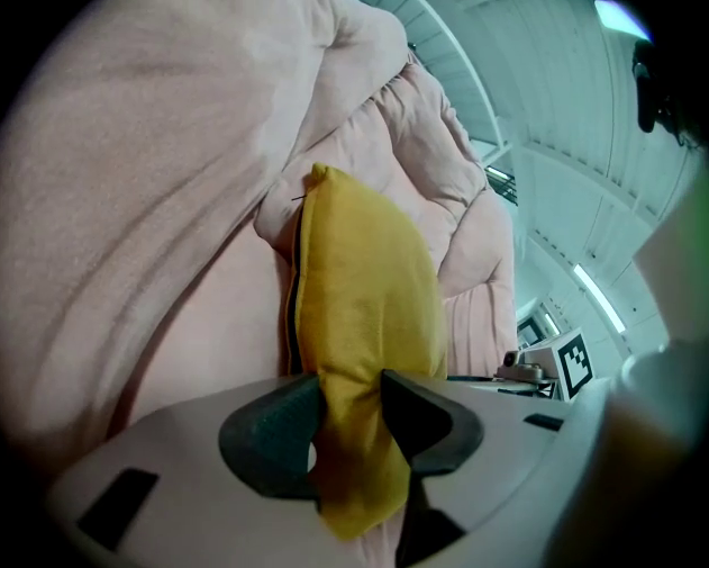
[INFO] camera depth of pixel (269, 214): 0.168 m
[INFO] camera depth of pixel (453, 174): 0.309 m
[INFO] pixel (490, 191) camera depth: 0.397 m
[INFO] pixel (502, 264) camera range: 0.324 m
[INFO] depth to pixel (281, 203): 0.171 m
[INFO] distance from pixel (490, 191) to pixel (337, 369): 0.609 m
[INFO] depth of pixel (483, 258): 0.337 m
